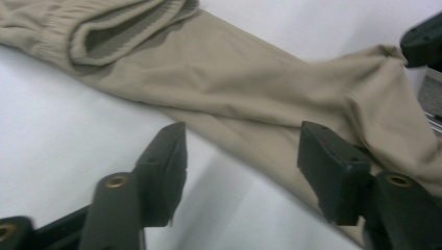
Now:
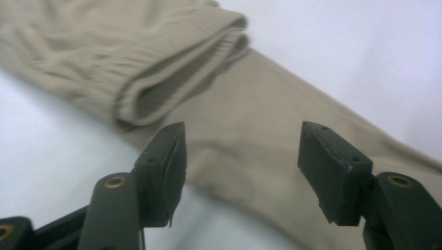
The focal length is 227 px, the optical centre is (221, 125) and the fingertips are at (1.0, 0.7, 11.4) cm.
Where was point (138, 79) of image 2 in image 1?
[87, 22]
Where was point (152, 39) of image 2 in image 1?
out of view
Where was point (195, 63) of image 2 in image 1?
[147, 18]
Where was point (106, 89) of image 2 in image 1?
[59, 32]
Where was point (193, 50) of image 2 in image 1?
[142, 4]
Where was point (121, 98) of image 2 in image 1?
[72, 38]
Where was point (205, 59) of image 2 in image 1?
[157, 16]
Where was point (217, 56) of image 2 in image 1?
[168, 13]
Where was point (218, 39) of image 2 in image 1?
out of view
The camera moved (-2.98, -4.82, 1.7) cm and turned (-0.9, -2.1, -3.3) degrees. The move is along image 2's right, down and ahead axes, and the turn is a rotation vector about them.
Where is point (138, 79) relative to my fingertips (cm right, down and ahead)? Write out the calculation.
Match in image 1: (87, 22)
Lens distortion: small
Without the rotation = (87, 22) rotated by (0.9, 2.1, 3.3) degrees = (103, 13)
Parallax in y = 13 - 79 = -66 px
Pixels from centre = 13 - 125 = -112 px
Depth = (focal length * move down - pixels from centre * move ahead) / parallax = (227 * (-4.82) - (-112) * 1.7) / (-66) = (-1094.14 - (-190.4)) / (-66) = -903.74 / (-66) = 13.7 cm
Right of the camera = (x - centre x) * depth / focal length = (138 - 221) * 13.7 / 227 = -5.0 cm
Down from the camera = (y - centre y) * depth / focal length = (79 - 125) * 13.7 / 227 = -2.8 cm
Offset = (right, down, depth) - fingertips = (-5.0, -2.8, 13.7) - (1.0, 0.7, 11.4) = (-6.0, -3.5, 2.3) cm
Between the fingers? no
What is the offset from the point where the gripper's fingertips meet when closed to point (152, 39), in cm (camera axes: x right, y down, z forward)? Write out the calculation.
Match in image 1: out of view, so can't triangulate
Depth by eye: about 15.8 cm
Right of the camera = (x - centre x) * depth / focal length = (152 - 221) * 15.8 / 227 = -4.8 cm
Down from the camera = (y - centre y) * depth / focal length = (39 - 125) * 15.8 / 227 = -6.0 cm
Offset = (right, down, depth) - fingertips = (-4.8, -6.0, 15.8) - (1.0, 0.7, 11.4) = (-5.8, -6.7, 4.4) cm
Between the fingers? no
